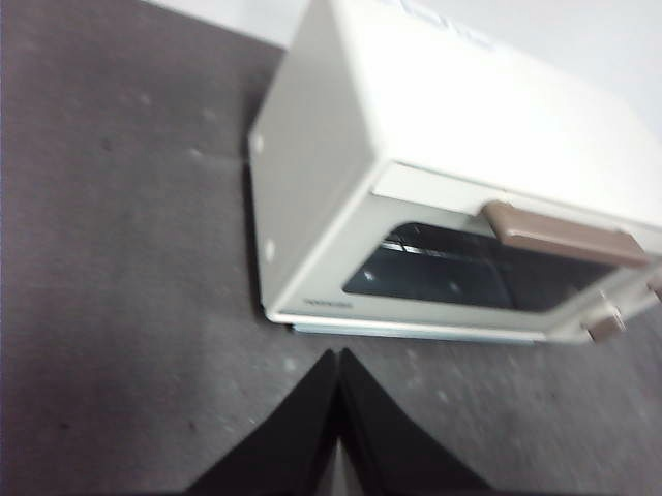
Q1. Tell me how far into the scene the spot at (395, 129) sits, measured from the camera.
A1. Close to 24.9 centimeters.

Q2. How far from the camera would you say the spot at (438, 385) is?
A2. Maybe 43.1 centimeters.

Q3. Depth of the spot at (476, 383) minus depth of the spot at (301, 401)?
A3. It's 36.0 centimeters farther away.

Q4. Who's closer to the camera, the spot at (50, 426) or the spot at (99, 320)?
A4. the spot at (50, 426)

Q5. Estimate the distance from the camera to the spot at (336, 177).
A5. About 27.3 centimeters from the camera.

